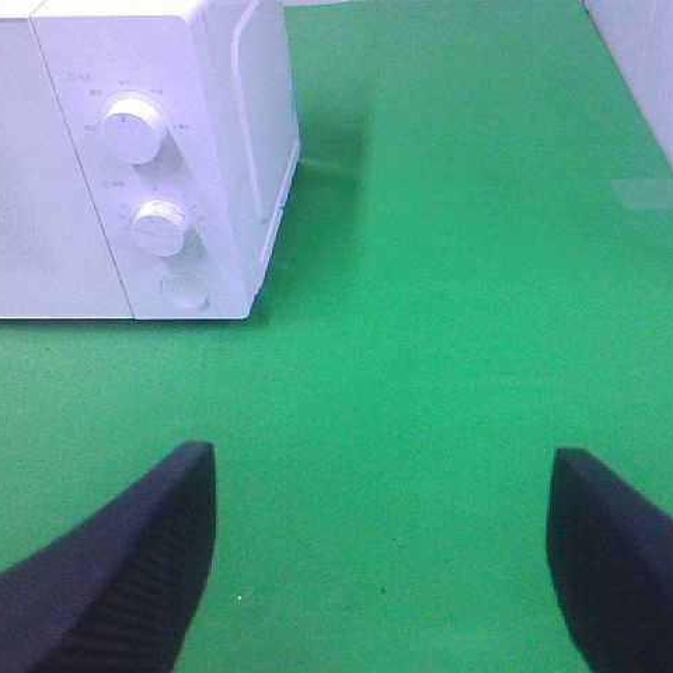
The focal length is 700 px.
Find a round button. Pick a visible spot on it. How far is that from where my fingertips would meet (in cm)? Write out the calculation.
Where the fingertips would meet: at (388, 493), depth ≈ 12.0 cm
Round button: at (132, 125), depth ≈ 43.4 cm
Forward = object depth − fingertip depth = 43.4 − 12.0 = 31.4 cm
Right of the fingertips ≈ -15.7 cm
Down from the fingertips ≈ -14.5 cm
Distance = √(forward² + right² + down²) = √(31.4² + (-15.7)² + (-14.5)²) = 38.0 cm
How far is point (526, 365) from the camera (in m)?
0.521
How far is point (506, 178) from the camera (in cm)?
71.9
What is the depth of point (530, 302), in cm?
57.4
